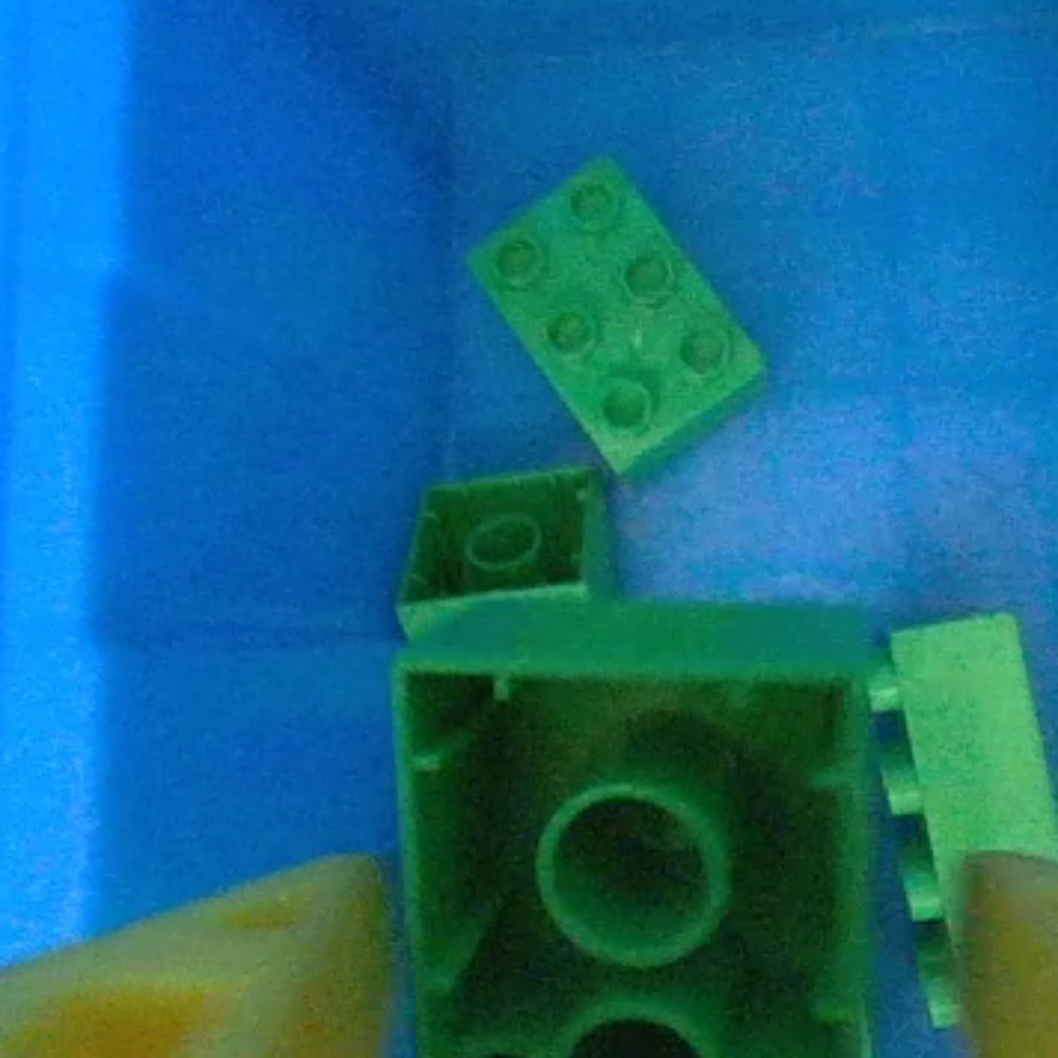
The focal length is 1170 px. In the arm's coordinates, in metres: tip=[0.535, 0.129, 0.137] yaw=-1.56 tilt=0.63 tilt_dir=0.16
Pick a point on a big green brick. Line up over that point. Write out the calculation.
Big green brick: at (631, 738)
Spot straight below the gripper: (675, 913)
Offset right in the image: about -0.004 m
Offset up in the image: about 0.014 m
Image right, in the arm's axes = (cos(yaw), sin(yaw)) = (cos(-1.56), sin(-1.56)) = (0.011, -1.000)
Image up, in the arm's axes = (-sin(yaw), cos(yaw)) = (1.000, 0.011)
Move = offset right * image right + offset up * image up = -0.004 * (0.011, -1.000) + 0.014 * (1.000, 0.011) = (0.014, 0.004) m
Goal = tip + move = (0.535, 0.129) + (0.014, 0.004) = (0.549, 0.133) m
Distance to move = sqrt(0.014^2 + 0.004^2) = 0.015 m
Lined up before moving (within 0.02 m)? 0.015 < 0.02, so yes
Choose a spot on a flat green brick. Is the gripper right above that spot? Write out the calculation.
Flat green brick: at (613, 316)
Spot straight below the gripper: (675, 913)
Offset right in the image: about -0.019 m
Offset up in the image: about 0.078 m
Image right, in the arm's axes = (cos(yaw), sin(yaw)) = (cos(-1.56), sin(-1.56)) = (0.011, -1.000)
Image up, in the arm's axes = (-sin(yaw), cos(yaw)) = (1.000, 0.011)
Move = offset right * image right + offset up * image up = -0.019 * (0.011, -1.000) + 0.078 * (1.000, 0.011) = (0.078, 0.020) m
Goal = tip + move = (0.535, 0.129) + (0.078, 0.020) = (0.613, 0.149) m
Distance to move = sqrt(0.078^2 + 0.020^2) = 0.081 m
Lined up (within 0.02 m)? 0.081 >= 0.02, so no
